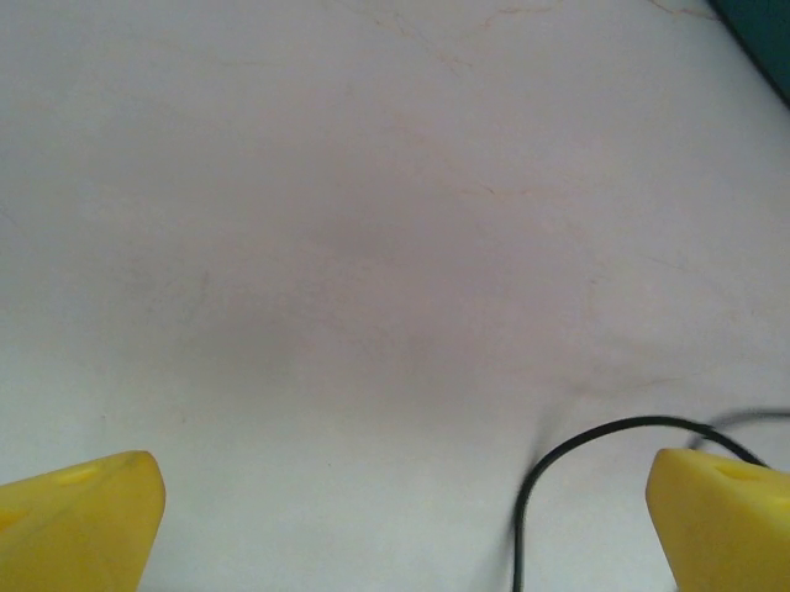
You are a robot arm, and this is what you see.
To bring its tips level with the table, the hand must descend 5.6 cm.
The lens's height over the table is 14.8 cm.
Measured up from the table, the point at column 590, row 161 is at 0.0 cm.
